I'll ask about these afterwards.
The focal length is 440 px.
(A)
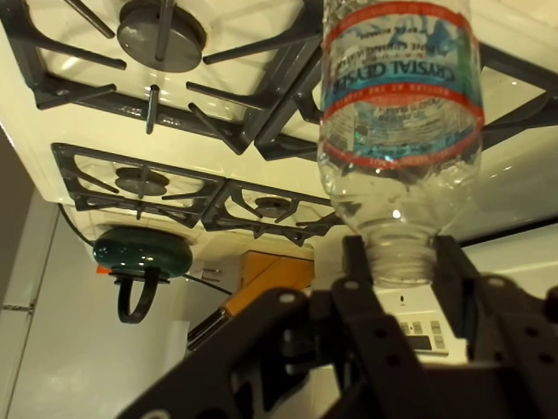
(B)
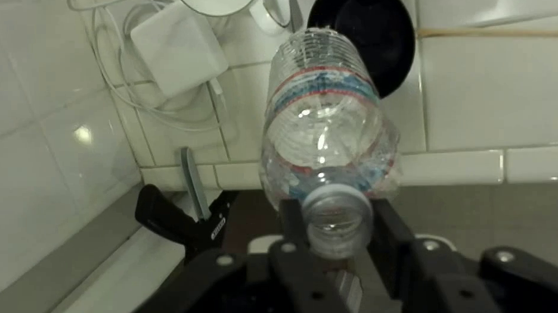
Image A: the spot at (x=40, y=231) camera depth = 1.48 m
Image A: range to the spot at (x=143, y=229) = 0.95 m
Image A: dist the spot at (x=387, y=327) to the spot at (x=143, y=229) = 0.90 m
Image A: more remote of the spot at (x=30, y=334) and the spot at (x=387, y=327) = the spot at (x=30, y=334)
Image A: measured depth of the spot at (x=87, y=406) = 1.35 m
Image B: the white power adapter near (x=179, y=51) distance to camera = 0.42 m
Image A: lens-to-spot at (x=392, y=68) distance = 0.15 m
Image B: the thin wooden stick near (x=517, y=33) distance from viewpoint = 0.36 m
